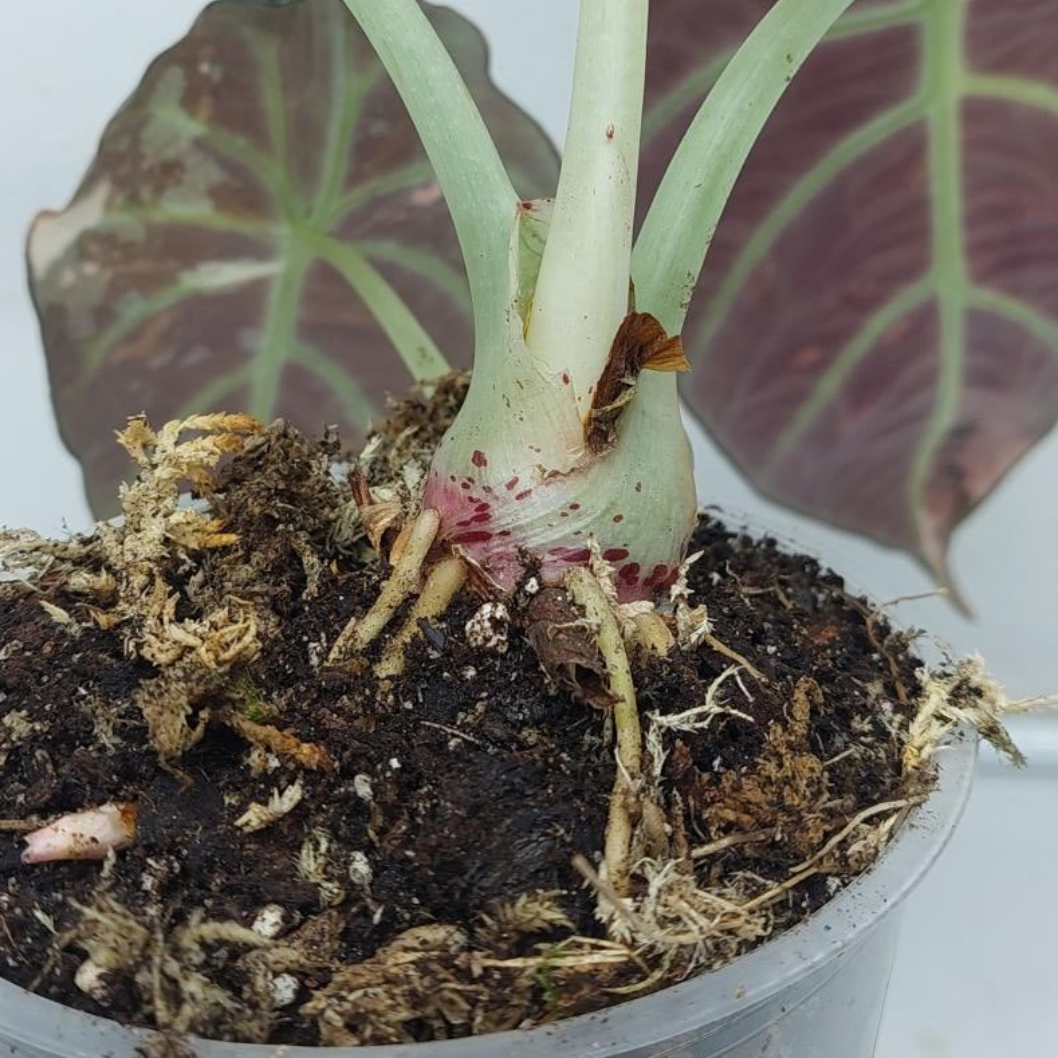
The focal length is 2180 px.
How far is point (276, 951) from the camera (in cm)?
20.4
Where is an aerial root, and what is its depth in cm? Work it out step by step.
Location: (622, 719)
Endpoints: (588, 569), (626, 891)
Size in pixels = sqrt((626 - 588)**2 + (891 - 569)**2) = 324 px
Actual size ~ 3.3 cm
Depth = focal length * actual size / size in pixels = 2180 * 3.3 / 324 = 22.2 cm
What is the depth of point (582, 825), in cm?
21.6
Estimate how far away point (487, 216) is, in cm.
24.7
